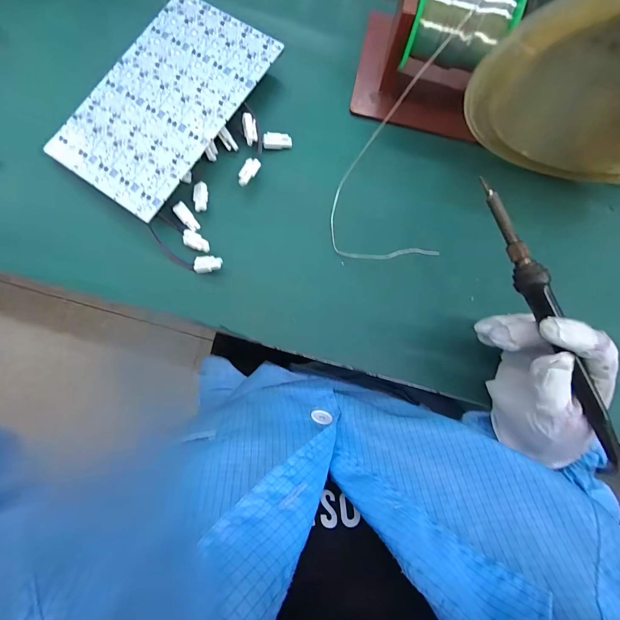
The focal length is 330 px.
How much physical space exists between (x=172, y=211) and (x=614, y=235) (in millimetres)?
440

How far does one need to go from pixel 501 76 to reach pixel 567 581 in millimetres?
313

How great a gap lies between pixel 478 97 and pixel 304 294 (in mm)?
217

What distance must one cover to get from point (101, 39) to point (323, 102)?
237 millimetres

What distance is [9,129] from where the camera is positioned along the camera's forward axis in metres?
0.334

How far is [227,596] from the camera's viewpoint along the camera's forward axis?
5.48 inches

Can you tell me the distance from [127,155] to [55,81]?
0.485ft

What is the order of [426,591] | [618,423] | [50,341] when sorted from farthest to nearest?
[50,341]
[618,423]
[426,591]

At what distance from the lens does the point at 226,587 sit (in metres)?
0.142

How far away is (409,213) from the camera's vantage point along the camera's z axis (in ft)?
1.024

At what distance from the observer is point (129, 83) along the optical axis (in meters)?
0.307

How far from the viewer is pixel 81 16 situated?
0.349 m

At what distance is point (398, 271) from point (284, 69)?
226 millimetres

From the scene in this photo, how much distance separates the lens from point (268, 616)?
0.461ft

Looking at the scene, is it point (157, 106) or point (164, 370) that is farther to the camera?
point (164, 370)

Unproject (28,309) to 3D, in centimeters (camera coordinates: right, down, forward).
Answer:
(-85.7, 0.1, 105.8)

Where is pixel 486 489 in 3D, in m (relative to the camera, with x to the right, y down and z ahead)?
(0.125, 0.127, 0.223)

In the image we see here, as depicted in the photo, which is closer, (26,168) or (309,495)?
(309,495)

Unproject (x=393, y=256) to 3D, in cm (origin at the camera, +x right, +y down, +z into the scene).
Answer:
(7.9, -5.0, 30.7)

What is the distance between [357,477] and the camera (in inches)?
9.16

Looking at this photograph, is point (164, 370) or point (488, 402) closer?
point (488, 402)

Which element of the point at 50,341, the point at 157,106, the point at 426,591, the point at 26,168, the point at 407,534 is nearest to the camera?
the point at 426,591

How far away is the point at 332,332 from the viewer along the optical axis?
33.9 cm
